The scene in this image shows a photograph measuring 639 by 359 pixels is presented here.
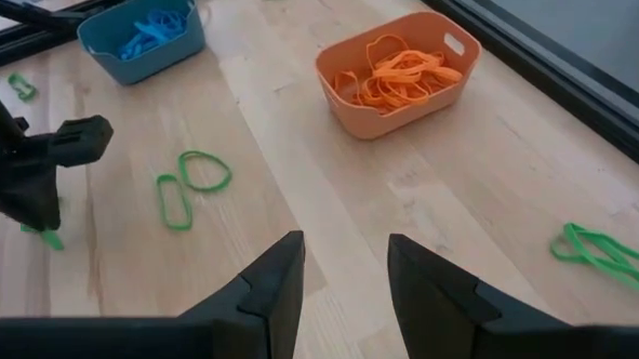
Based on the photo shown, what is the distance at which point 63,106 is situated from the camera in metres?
0.477

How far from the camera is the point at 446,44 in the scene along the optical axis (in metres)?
0.387

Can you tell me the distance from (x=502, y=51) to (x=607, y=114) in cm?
13.1

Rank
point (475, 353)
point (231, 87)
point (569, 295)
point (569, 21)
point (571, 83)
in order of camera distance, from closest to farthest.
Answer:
point (475, 353)
point (569, 295)
point (571, 83)
point (231, 87)
point (569, 21)

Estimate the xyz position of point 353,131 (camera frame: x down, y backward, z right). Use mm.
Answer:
(-49, -362, 34)

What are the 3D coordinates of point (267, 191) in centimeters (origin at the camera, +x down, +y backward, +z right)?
(1.3, -35.3, -5.2)

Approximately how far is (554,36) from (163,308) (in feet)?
6.626

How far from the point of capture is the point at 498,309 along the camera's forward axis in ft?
0.203

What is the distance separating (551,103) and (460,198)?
157 millimetres

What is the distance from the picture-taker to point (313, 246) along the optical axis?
0.313 meters

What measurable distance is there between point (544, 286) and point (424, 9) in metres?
0.387

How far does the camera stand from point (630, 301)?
256 millimetres

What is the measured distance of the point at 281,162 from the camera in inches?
14.62

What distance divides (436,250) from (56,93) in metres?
0.546

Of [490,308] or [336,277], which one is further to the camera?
[336,277]

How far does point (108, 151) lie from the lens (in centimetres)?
41.5

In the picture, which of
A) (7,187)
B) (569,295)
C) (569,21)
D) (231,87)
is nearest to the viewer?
(569,295)

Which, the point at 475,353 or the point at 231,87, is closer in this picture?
the point at 475,353

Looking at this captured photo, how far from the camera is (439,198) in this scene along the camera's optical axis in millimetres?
324

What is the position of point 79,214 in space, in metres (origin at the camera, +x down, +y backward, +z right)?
(0.037, -0.368, -0.255)

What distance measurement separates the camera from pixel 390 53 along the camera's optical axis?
40.0 centimetres

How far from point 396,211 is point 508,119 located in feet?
0.527
